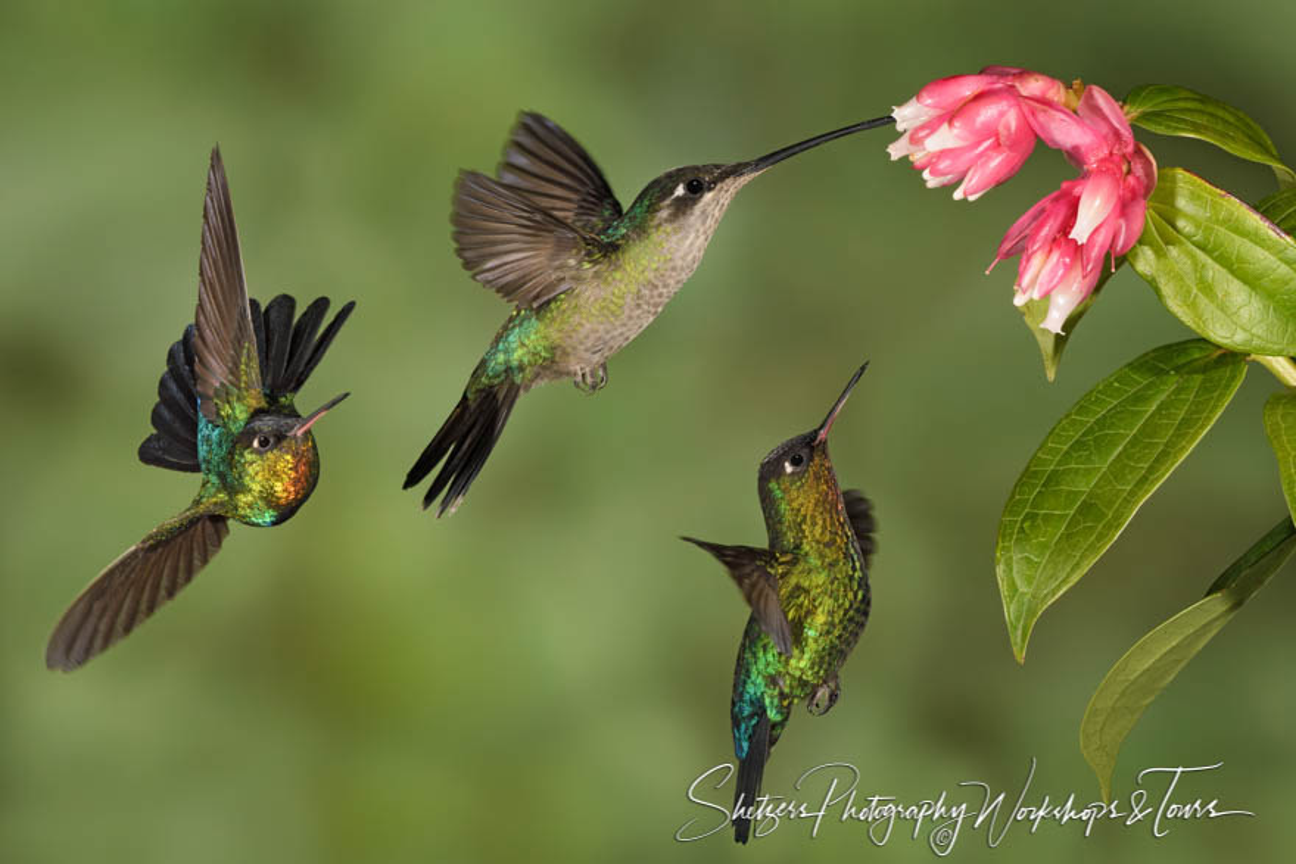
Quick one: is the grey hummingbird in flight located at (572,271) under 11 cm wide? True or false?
true

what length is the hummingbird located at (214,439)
Roughly 11.7 cm at its longest.

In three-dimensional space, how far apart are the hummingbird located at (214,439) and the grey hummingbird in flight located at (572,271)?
Looks like 8.7 cm.

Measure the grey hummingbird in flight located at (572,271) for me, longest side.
Maybe 12.8 cm.

